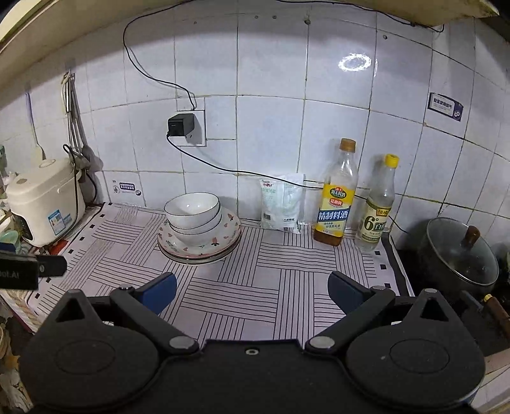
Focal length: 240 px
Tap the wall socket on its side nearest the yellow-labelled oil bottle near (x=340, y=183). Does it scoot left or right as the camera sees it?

left

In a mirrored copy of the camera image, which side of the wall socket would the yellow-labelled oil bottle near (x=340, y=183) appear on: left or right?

left

